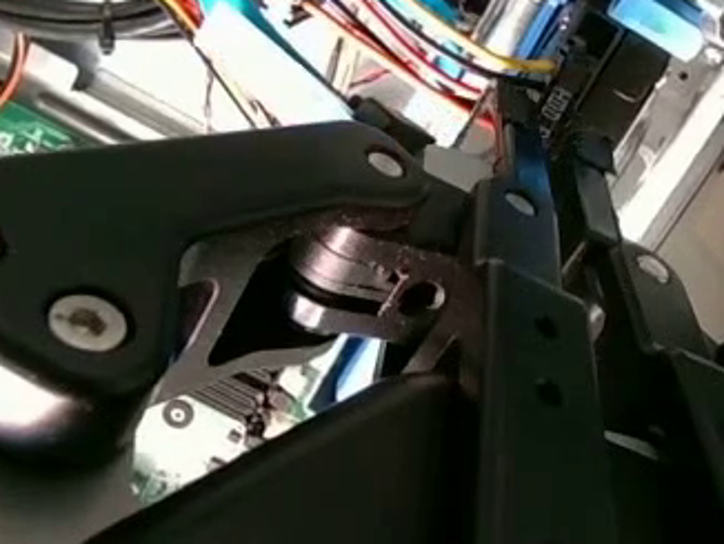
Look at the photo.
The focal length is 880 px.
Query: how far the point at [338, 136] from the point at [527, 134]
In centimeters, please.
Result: 4.2 centimeters
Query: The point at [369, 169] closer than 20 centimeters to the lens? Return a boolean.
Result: true
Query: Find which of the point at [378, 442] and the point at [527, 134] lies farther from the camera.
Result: the point at [527, 134]
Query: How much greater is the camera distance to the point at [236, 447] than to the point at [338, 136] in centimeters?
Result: 24.3 centimeters
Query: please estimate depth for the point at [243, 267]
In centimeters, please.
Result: 9.7 centimeters
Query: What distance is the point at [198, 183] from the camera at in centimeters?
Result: 9.2 centimeters
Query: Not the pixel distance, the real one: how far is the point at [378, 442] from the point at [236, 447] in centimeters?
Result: 28.3 centimeters
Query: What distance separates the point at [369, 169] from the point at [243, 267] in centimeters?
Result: 2.1 centimeters
